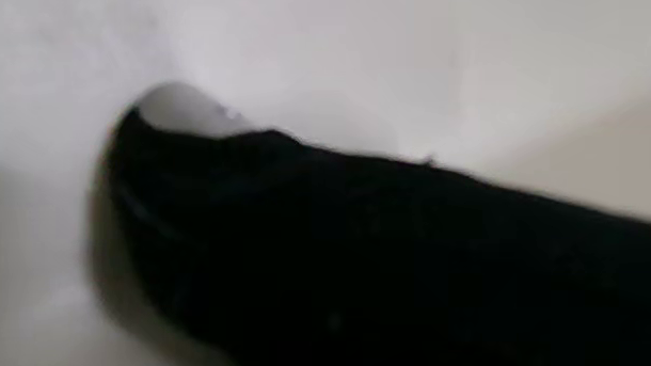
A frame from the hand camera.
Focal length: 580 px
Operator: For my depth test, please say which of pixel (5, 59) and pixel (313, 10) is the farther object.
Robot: pixel (313, 10)
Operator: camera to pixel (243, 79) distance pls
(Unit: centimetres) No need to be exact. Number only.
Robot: 11
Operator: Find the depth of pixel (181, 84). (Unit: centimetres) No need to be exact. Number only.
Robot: 11
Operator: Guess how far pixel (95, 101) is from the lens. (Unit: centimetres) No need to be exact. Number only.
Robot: 10
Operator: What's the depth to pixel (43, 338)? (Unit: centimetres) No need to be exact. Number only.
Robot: 10
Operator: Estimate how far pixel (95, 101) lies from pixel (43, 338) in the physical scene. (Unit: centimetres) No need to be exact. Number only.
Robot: 4
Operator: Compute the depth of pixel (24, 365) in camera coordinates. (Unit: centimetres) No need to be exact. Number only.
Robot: 10
